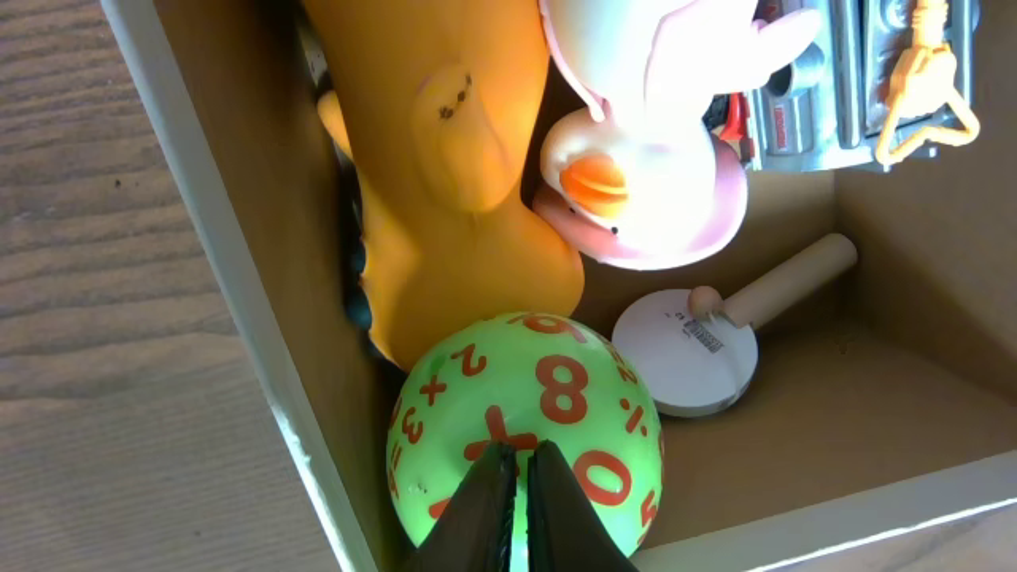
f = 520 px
depth from camera for the wooden handle
A rough figure will do. Reply in plain English. 188 mm or so.
Using depth, how far is the yellow toy @ (924, 89) from the orange soft toy @ (436, 62)? A rough figure will do. Reply in plain English. Estimated: 105 mm.
How far away does the green ball sit from the point where this was shot? A rough figure will do. Reply in plain English. Approximately 101 mm.
Teleop here, how wide is the wooden handle so I can set the jaws? A rough figure will do. Reply in plain English. I'd say 14 mm.
